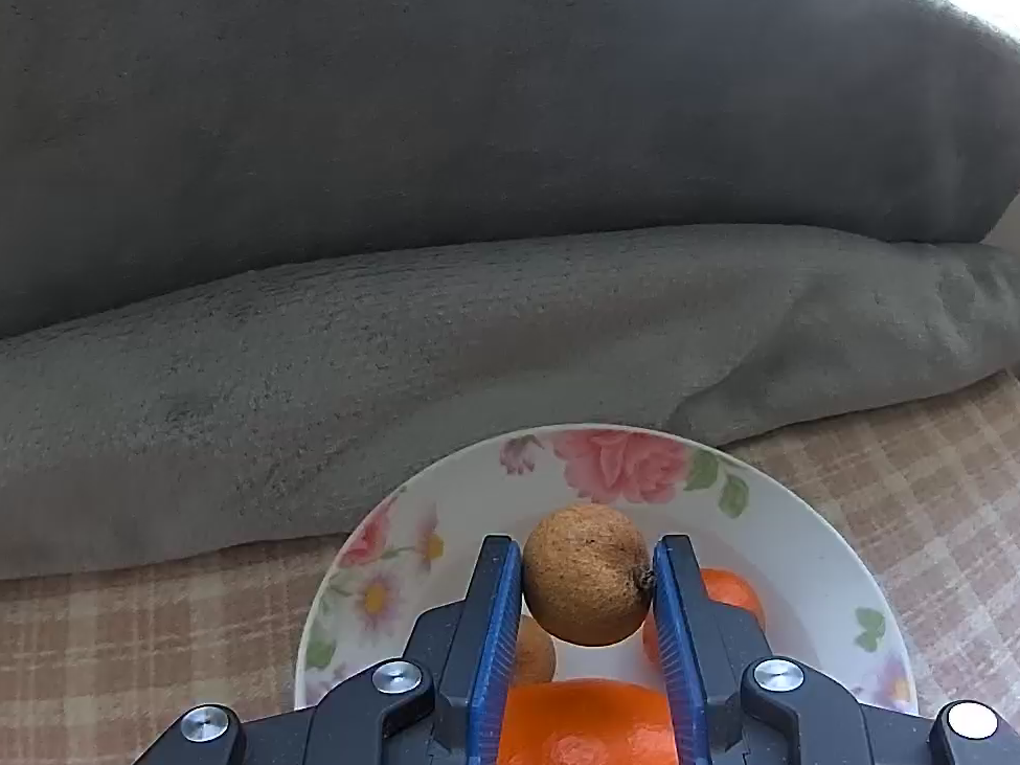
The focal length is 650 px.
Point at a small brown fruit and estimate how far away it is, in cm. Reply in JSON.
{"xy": [587, 574], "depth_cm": 11.3}
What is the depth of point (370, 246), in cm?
19.7
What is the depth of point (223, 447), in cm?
16.6
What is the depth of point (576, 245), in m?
0.219
